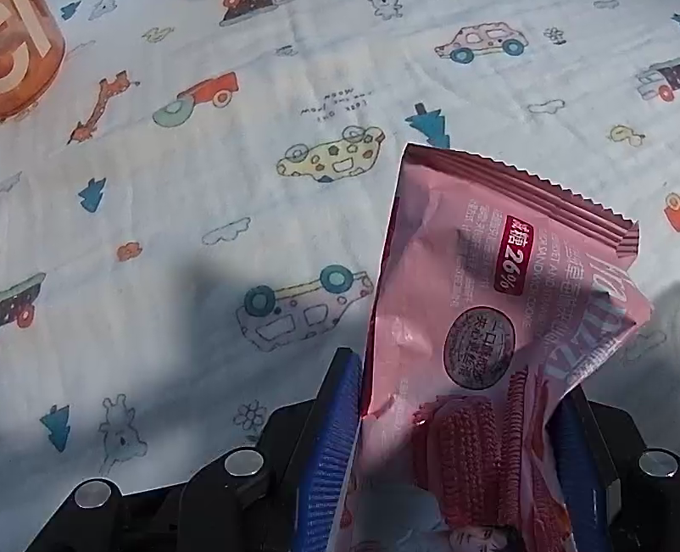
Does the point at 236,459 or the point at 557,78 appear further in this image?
the point at 557,78

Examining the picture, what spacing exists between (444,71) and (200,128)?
0.419ft

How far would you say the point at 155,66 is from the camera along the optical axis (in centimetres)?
26.7

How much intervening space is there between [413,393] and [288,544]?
0.182 feet

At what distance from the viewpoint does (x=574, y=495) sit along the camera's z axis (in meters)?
0.080

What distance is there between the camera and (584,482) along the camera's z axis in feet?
0.250

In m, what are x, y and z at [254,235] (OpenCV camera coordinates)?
(-0.036, -0.017, 0.219)

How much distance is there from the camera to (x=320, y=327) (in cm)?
20.1

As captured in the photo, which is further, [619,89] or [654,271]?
[619,89]

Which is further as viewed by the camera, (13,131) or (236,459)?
(13,131)

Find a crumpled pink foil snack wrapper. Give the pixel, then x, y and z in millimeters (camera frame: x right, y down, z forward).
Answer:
(492,404), at (33, 29, 110)

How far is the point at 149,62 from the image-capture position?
26.9cm

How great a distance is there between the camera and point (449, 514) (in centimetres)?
10.6

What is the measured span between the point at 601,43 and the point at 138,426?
311mm

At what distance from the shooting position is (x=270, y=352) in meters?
0.198

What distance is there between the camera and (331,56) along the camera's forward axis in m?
0.260

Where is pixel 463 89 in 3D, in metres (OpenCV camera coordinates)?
(0.060, -0.094, 0.246)

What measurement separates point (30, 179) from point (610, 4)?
364 mm
